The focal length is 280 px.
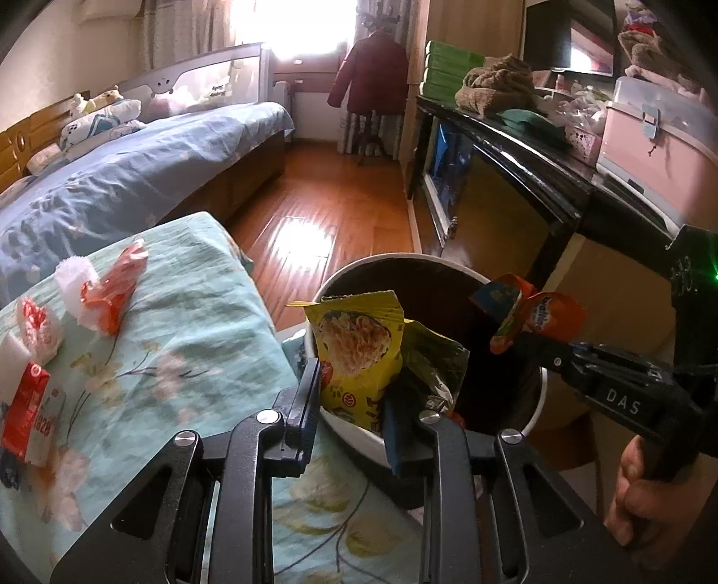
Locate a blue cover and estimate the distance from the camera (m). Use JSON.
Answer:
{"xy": [134, 165], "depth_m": 0.518}

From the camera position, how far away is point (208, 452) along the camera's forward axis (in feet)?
0.210

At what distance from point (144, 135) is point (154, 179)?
2.391ft

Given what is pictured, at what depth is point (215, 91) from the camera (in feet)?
4.454

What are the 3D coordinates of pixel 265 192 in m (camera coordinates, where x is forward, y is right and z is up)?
(1.513, -0.475, 0.604)

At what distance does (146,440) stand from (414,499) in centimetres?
19.4

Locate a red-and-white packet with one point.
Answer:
[27,404]

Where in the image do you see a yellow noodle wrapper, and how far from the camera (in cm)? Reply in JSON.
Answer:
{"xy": [354, 354], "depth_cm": 10.1}

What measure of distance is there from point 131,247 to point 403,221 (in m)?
1.300

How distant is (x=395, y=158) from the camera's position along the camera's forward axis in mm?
2157

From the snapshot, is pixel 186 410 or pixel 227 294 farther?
pixel 227 294

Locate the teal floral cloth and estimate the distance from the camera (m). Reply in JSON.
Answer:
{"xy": [188, 314], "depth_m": 0.226}

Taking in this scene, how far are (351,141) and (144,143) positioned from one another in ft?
6.091

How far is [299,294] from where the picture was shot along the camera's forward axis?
0.948m

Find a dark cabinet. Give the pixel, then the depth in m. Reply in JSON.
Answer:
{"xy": [493, 197], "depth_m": 0.399}

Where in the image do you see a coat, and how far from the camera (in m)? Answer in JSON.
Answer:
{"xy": [372, 72], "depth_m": 1.451}

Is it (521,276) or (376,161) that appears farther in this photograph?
(376,161)

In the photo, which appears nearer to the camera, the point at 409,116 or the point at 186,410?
the point at 186,410

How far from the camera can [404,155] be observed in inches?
73.76

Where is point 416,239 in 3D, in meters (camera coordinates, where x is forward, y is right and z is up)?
(1.119, 0.295, 0.235)

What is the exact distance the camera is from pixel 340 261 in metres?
1.095

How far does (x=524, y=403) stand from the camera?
0.580ft

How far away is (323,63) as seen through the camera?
69.35 inches
